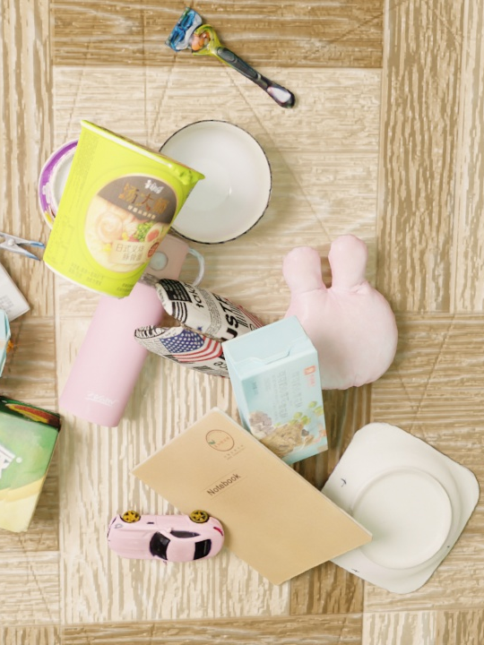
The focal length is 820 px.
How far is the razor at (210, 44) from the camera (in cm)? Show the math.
Edge pixels: (175, 24), (294, 104)
Physical size across the line of sight: about 14.1 cm
Size in pixels = sqrt((294 - 175)^2 + (104 - 24)^2) = 143 px
Depth = focal length * physical size / size in pixels = 820 * 14.1 / 143 = 80.9 cm
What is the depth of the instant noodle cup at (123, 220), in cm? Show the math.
Edge pixels: (141, 146), (78, 285)
Physical size across the line of sight: about 12.8 cm
Size in pixels = sqrt((141 - 78)^2 + (285 - 146)^2) = 153 px
Depth = focal length * physical size / size in pixels = 820 * 12.8 / 153 = 68.6 cm
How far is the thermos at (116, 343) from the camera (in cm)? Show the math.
Edge pixels: (179, 237), (75, 417)
Physical size across the line of sight: about 20.6 cm
Size in pixels = sqrt((179 - 75)^2 + (417 - 237)^2) = 208 px
Depth = focal length * physical size / size in pixels = 820 * 20.6 / 208 = 81.2 cm
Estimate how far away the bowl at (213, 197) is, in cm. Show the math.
Edge pixels: (212, 119), (212, 244)
Physical size across the line of sight: about 12.1 cm
Size in pixels = 244 - 119 = 125 px
Depth = focal length * physical size / size in pixels = 820 * 12.1 / 125 = 79.4 cm
